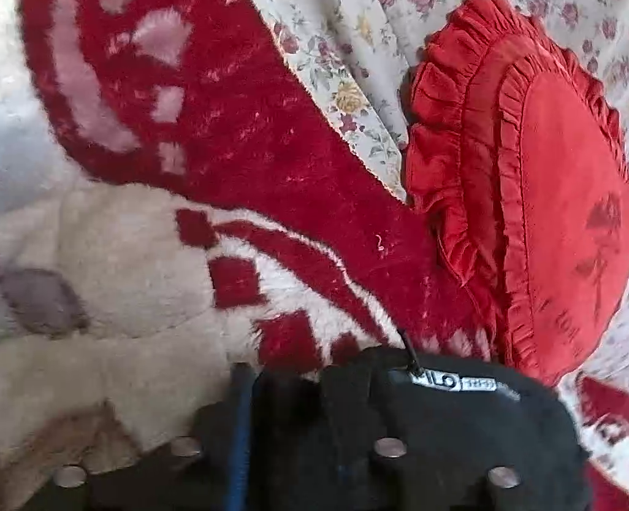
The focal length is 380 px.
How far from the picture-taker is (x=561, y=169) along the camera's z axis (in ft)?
0.810

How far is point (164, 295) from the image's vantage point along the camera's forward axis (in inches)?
4.69

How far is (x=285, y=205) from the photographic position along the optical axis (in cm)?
17.7

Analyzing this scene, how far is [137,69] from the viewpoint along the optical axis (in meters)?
0.120

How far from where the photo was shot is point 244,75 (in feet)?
0.560

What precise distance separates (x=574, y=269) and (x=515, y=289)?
0.068 metres

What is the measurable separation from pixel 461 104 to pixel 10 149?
11.22 inches

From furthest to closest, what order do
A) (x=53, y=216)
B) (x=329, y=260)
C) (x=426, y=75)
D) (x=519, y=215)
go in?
1. (x=426, y=75)
2. (x=519, y=215)
3. (x=329, y=260)
4. (x=53, y=216)

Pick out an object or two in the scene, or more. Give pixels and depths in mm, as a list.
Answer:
- red-and-cream blanket (189, 144): 150 mm

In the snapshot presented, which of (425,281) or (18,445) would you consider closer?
(18,445)

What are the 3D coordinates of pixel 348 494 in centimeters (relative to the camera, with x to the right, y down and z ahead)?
(0.8, 4.8, 6.5)

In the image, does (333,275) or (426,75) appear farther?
(426,75)

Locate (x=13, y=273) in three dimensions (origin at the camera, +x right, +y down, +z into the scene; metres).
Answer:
(-0.092, 0.003, 0.088)

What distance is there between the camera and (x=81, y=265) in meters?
0.105

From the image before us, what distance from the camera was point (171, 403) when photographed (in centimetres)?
10.4

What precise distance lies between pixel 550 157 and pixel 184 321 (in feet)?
0.903

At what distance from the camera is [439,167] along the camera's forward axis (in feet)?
0.881

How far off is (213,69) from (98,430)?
15.3 cm
